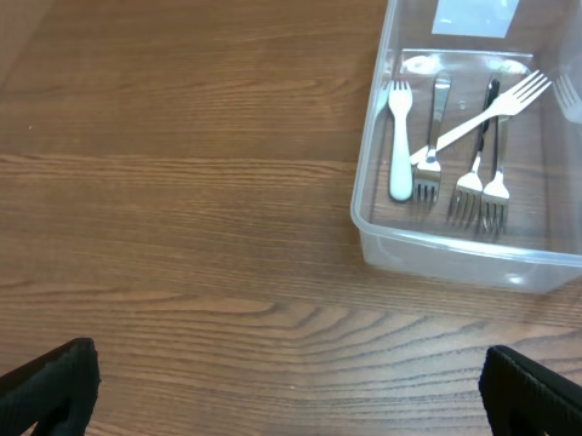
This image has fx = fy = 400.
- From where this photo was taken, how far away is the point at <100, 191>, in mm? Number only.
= 456
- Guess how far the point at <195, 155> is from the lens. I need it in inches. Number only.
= 18.1
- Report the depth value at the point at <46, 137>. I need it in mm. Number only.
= 511
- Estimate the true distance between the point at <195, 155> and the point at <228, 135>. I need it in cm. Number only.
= 4.6
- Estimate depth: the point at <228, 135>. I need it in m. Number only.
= 0.469
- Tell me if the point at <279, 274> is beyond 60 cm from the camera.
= No
